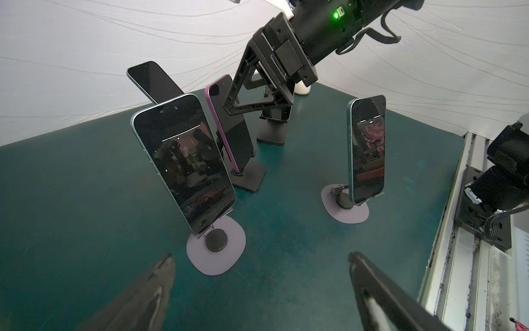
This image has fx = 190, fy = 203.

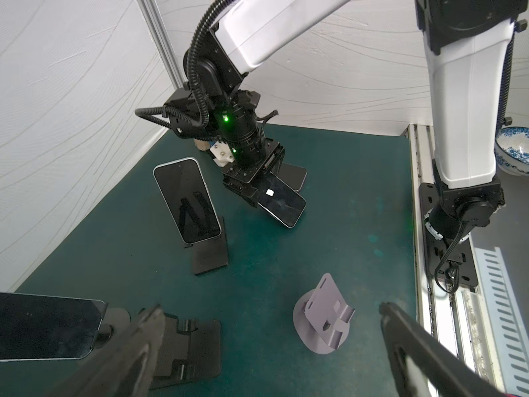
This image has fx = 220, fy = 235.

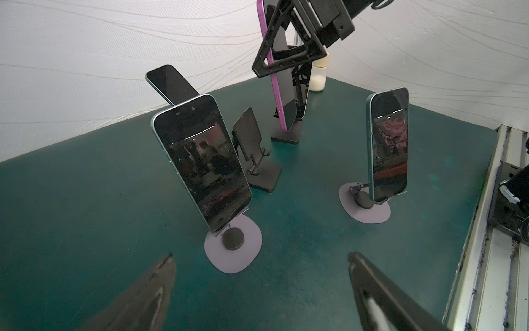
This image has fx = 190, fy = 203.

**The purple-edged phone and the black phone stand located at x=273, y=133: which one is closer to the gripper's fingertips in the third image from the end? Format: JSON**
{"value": "purple-edged phone"}

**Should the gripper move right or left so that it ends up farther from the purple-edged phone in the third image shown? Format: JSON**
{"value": "left"}

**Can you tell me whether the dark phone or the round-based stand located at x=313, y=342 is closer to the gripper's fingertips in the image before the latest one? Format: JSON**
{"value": "round-based stand"}

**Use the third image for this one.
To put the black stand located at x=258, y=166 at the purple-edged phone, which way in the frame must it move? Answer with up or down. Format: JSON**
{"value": "up"}

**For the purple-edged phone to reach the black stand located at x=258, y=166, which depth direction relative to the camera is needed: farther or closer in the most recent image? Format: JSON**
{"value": "farther"}

